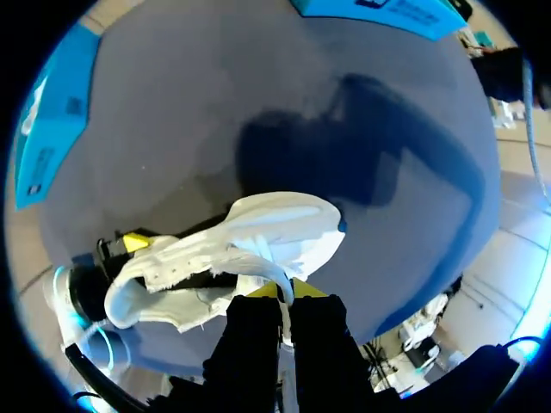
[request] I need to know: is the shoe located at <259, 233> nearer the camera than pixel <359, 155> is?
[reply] yes
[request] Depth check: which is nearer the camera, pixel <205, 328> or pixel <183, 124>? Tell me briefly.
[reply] Pixel <183, 124>, I think.
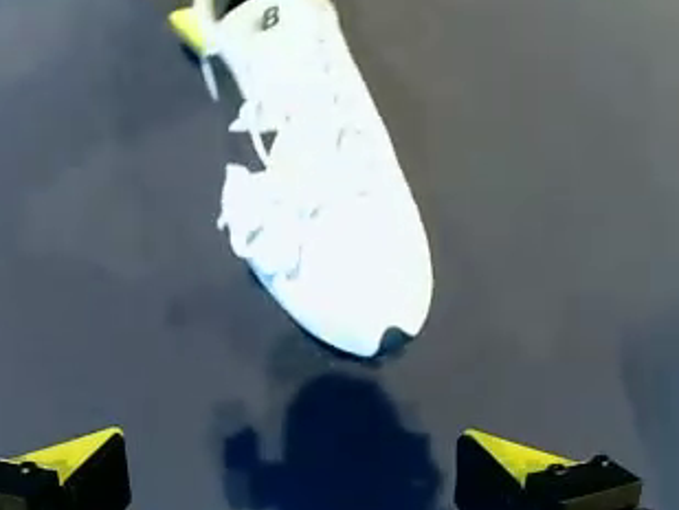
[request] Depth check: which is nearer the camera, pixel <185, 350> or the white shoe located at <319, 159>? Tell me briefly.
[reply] The white shoe located at <319, 159>, I think.
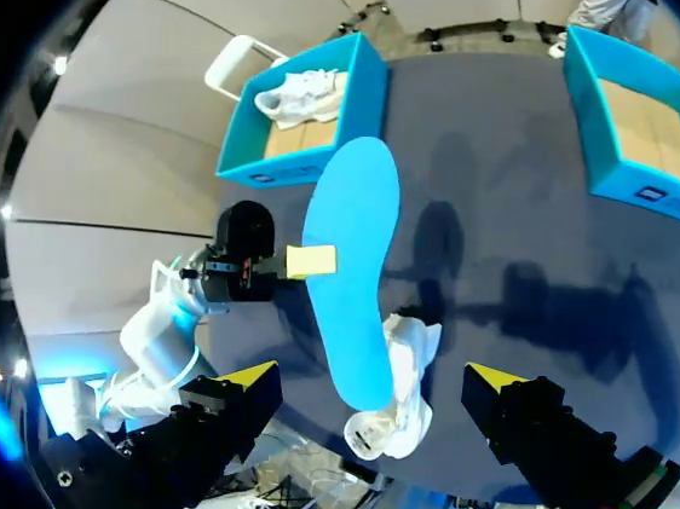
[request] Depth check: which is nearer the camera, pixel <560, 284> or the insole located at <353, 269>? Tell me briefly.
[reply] The insole located at <353, 269>, I think.
